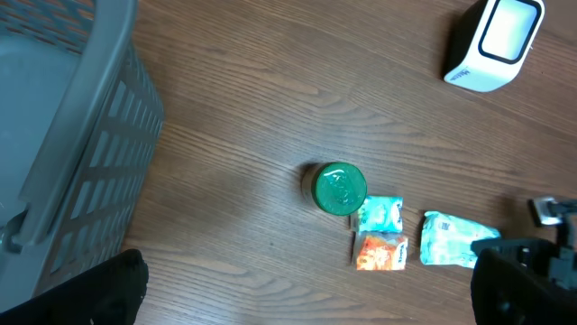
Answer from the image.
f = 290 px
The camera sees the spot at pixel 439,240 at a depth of 44 centimetres.
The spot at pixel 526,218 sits 49 centimetres from the camera.
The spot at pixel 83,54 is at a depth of 13 centimetres.
